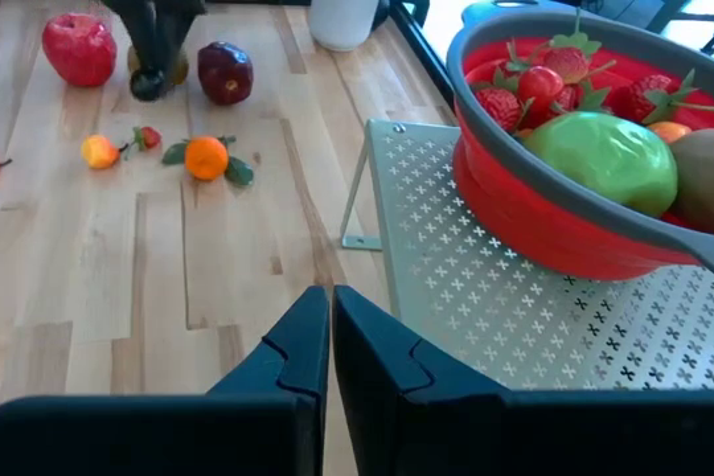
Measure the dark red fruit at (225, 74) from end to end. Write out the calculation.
Physical size ≈ 7.0 cm
Edges: (225, 42), (225, 105)
Size in the image = 105 - 42 = 63 px
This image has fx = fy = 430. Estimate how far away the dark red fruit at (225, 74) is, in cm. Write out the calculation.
Depth = focal length × physical size / size in the image = 430 × 7.0 / 63 = 47.8 cm
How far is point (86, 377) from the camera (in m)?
0.32
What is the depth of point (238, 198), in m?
0.44
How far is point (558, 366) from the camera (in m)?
0.21
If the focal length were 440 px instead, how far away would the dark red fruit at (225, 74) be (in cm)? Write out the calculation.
Depth = focal length × physical size / size in the image = 440 × 7.0 / 63 = 48.9 cm
